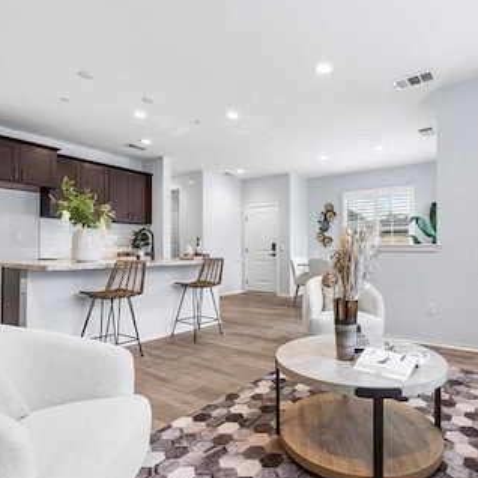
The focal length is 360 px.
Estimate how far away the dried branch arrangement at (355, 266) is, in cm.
185.5
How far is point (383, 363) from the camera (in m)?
1.700
